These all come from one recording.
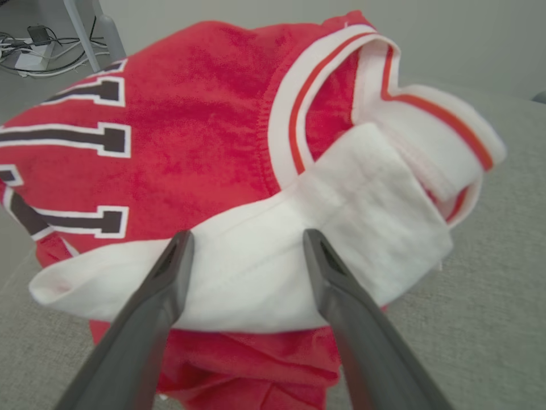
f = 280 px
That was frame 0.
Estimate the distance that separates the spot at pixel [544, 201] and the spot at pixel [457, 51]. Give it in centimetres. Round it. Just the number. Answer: 45
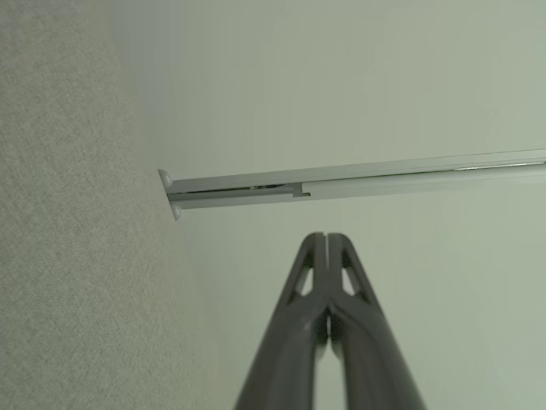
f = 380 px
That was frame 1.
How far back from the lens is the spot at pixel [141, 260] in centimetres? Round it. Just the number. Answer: 34
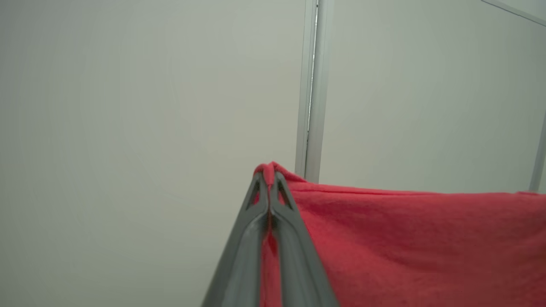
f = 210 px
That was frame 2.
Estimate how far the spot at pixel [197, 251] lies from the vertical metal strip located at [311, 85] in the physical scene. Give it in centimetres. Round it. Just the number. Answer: 52
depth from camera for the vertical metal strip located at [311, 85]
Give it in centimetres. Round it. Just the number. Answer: 55
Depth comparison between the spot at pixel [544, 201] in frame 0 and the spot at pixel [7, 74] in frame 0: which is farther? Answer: spot at pixel [7, 74] in frame 0
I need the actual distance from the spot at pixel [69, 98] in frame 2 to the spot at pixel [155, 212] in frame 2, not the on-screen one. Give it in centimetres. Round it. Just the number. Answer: 29
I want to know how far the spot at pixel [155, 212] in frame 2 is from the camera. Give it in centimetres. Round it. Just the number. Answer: 48
